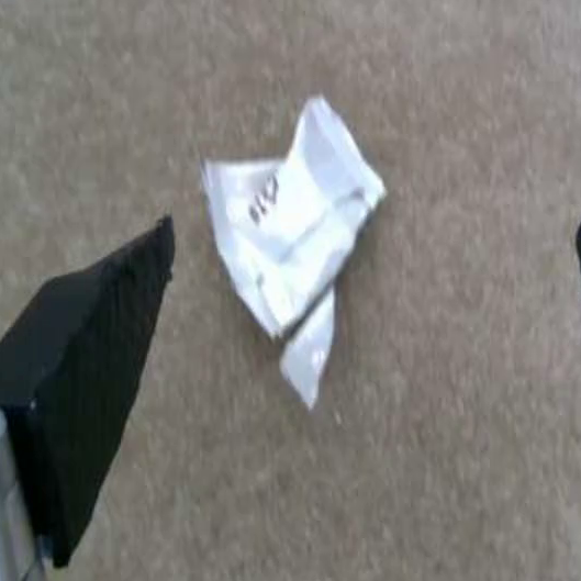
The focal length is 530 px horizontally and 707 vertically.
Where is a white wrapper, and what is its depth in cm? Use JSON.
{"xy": [289, 216], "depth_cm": 22.4}
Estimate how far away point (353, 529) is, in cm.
19.0
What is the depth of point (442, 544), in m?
0.189
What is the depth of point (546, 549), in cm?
19.0
